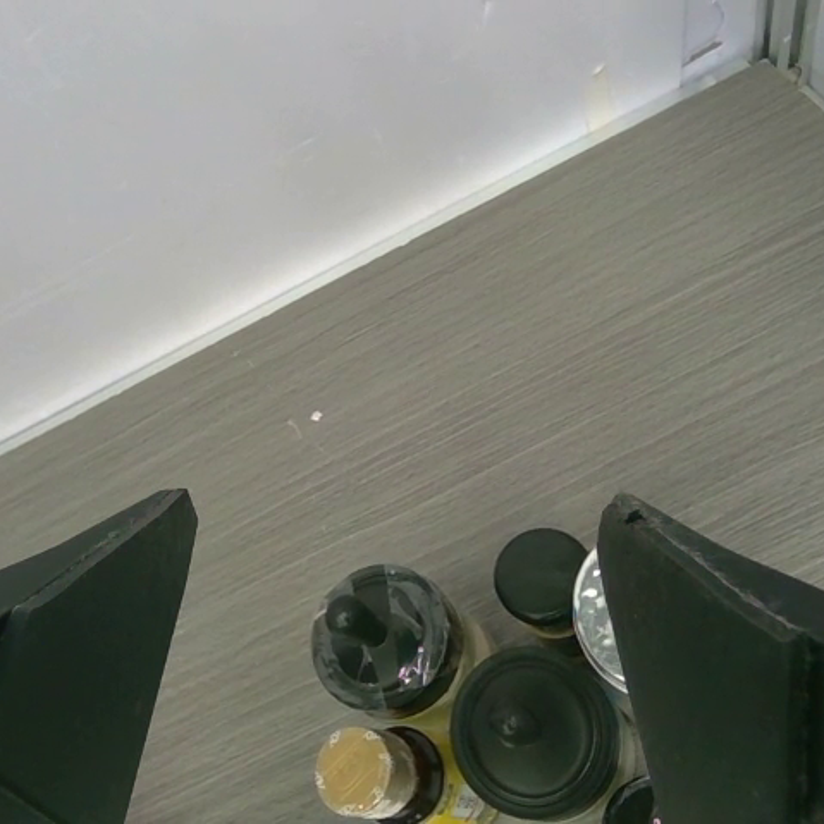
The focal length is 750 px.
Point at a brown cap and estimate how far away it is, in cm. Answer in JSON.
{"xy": [365, 759], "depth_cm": 25.0}
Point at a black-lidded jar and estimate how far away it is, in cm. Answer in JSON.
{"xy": [542, 733], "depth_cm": 27.1}
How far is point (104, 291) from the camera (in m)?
0.539
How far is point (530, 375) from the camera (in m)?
0.471
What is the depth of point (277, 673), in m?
0.437
